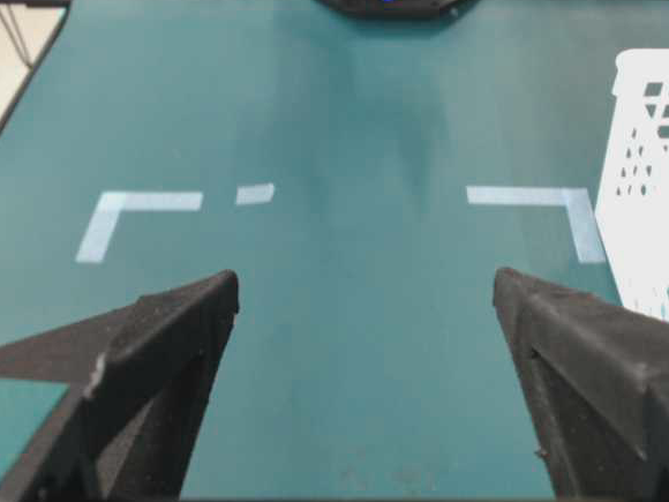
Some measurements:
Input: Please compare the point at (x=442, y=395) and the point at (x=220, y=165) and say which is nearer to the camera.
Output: The point at (x=442, y=395)
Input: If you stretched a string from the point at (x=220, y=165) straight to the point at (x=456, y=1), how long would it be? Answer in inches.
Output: Roughly 11.6 inches
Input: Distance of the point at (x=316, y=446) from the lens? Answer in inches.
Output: Roughly 15.9 inches
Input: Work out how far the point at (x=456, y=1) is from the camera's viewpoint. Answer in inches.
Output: Roughly 27.7 inches
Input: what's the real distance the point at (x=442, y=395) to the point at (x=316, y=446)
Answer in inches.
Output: Roughly 3.1 inches
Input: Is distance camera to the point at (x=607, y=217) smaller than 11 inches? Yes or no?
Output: No
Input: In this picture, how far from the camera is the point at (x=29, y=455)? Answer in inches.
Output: Roughly 3.1 inches
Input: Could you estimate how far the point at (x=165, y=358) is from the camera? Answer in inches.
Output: Roughly 4.5 inches
